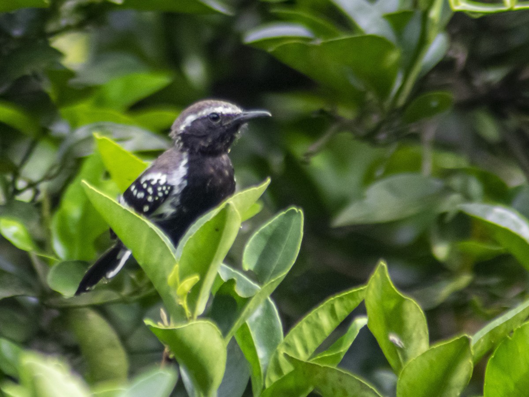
est. distance the sunlit green leaf at (395,320) to point (217,21) (cm)	28
the sunlit green leaf at (395,320) z distance from camera (cm)	30
the bird at (181,179) camera depth (cm)	42
depth reading for point (217,21) (cm)	53
distance point (162,31) to the bird at (181,179) (cm)	15
point (162,31) depth from viewpoint (cm)	53
sensor-to-point (456,316) distance (cm)	49
distance point (456,316) to point (499,278) (cm)	4
